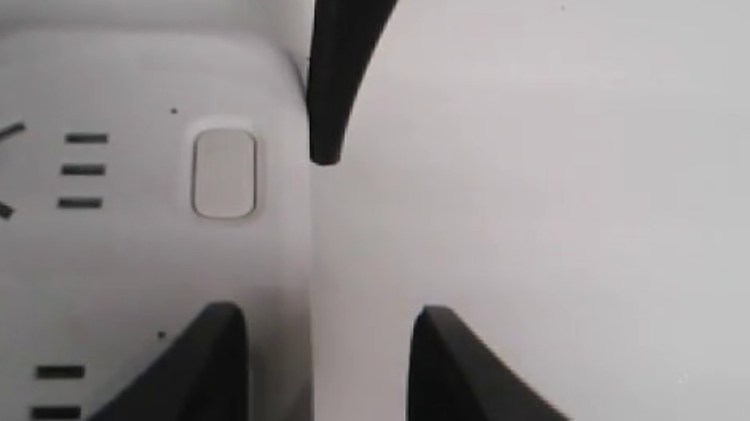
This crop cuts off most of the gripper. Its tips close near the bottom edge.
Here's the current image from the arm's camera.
Q1. What is the distance between the camera and the switch seen at column 225, row 152? Use a full sentence.
A1. The distance between the camera and the switch seen at column 225, row 152 comes out to 148 mm.

Q2. Before grasping the switch seen at column 225, row 152, should you move the gripper right? (Y/N)
A2. N

Q3. To aim straight at the switch seen at column 225, row 152, how far up or down in the gripper's frame should the gripper travel? Use a full sentence.
A3. The vertical component of the switch seen at column 225, row 152's offset from the gripper axis, in the wrist image, is 27 mm up.

